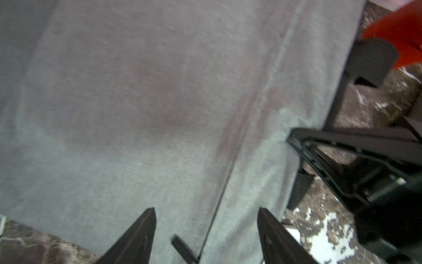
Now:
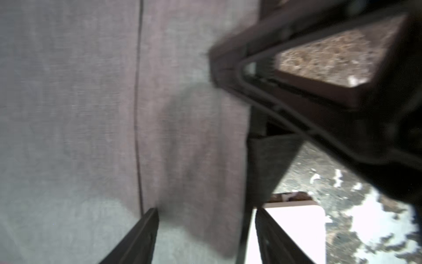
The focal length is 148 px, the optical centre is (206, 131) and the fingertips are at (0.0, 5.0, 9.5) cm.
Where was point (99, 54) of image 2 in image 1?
[220, 97]
